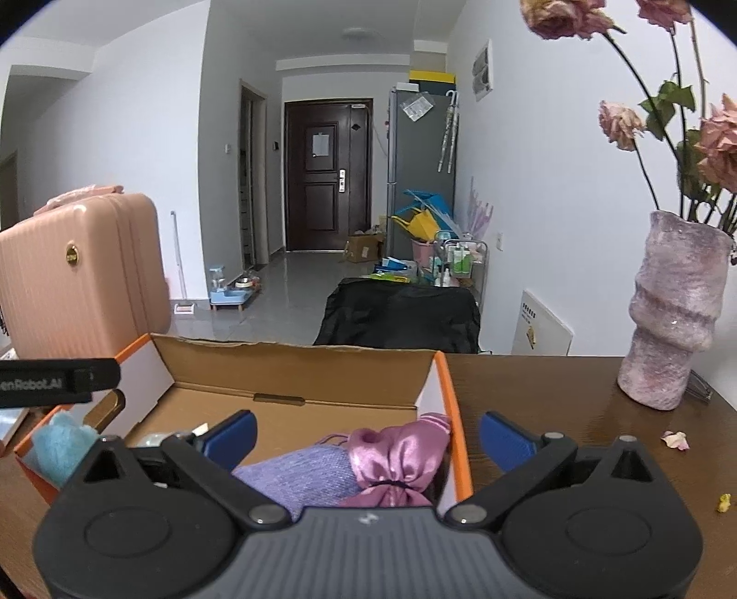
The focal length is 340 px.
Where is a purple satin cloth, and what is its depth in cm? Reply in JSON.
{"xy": [395, 462], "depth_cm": 18.5}
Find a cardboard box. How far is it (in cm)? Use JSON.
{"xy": [303, 394], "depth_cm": 35.4}
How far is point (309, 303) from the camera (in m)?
2.889
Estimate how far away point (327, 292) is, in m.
3.125
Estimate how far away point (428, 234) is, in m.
2.361
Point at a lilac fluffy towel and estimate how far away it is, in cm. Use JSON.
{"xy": [316, 475], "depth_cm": 20.2}
